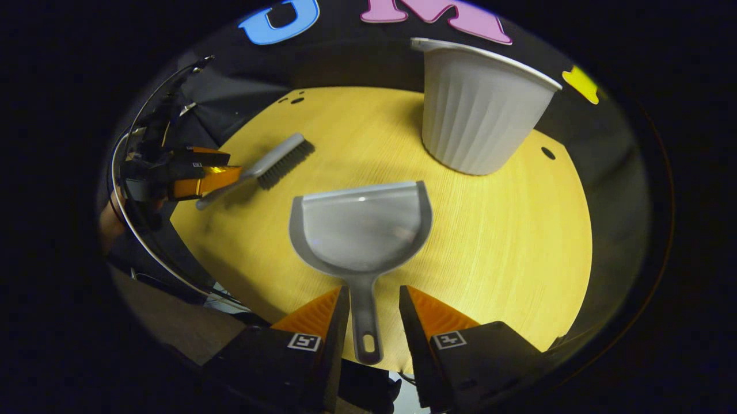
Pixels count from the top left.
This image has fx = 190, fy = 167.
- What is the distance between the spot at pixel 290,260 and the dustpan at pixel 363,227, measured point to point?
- 11.5 cm
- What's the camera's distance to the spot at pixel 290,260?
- 22.9 cm
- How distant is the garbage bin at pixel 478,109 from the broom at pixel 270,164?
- 31.0 cm
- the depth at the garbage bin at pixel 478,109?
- 13.9 cm
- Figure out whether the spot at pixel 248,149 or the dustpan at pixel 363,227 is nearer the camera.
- the dustpan at pixel 363,227
